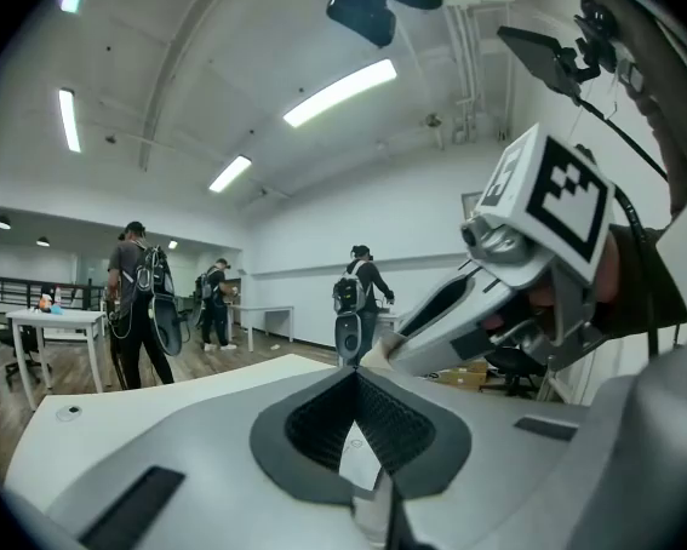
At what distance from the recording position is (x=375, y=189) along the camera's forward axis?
8.755ft

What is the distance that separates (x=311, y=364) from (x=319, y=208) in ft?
10.081

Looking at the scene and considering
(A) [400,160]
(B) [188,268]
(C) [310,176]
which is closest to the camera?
(A) [400,160]

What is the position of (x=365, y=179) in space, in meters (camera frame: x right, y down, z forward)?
(0.342, -1.549, 2.765)

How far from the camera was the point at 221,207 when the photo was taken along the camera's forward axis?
3.839 meters

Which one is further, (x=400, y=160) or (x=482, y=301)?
(x=400, y=160)

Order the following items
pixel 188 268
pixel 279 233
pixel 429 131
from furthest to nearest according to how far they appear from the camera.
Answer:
pixel 188 268
pixel 279 233
pixel 429 131

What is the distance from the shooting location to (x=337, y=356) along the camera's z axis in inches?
108.60

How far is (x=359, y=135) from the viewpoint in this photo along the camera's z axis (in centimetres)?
232.4

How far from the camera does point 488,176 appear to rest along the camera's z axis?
1798mm

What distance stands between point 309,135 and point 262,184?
140.7cm

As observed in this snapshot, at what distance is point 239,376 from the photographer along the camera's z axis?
0.466 meters

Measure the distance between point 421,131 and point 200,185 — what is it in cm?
448.8

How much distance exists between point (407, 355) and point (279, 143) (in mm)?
3435

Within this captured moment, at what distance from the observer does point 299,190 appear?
357.6cm

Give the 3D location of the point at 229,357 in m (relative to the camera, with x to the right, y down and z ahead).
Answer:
(-1.768, 1.271, 2.446)

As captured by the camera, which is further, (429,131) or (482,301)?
(429,131)

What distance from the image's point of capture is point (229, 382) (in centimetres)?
42.1

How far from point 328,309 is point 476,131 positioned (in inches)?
139.41

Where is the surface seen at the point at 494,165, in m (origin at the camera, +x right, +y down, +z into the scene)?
(1.961, -1.457, 1.742)

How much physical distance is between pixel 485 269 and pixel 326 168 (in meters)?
3.466

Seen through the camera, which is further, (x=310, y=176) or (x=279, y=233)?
(x=279, y=233)

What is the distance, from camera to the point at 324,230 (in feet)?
10.386
